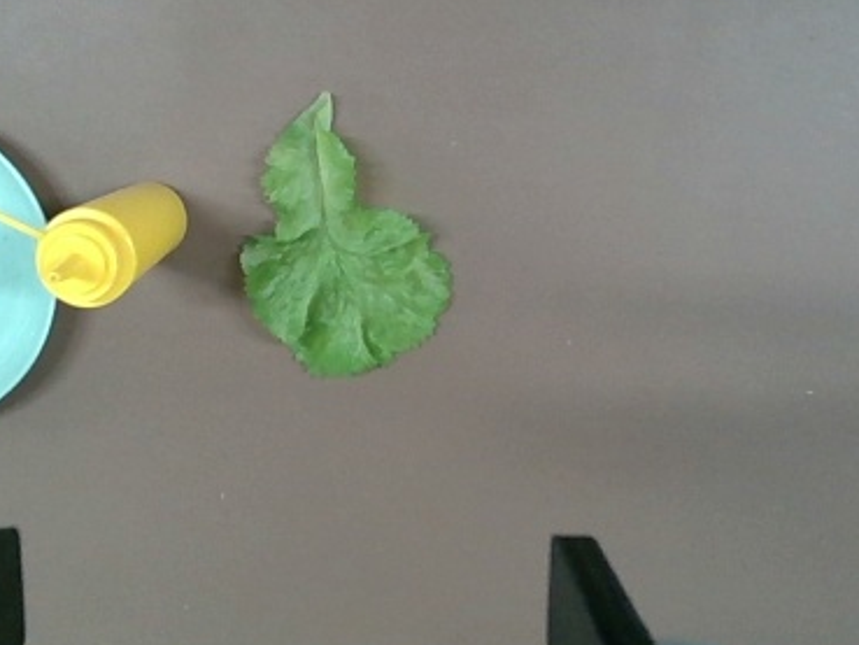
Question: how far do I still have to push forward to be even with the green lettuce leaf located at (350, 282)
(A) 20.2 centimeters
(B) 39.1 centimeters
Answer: (B) 39.1 centimeters

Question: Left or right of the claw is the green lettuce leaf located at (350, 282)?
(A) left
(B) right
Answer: (B) right

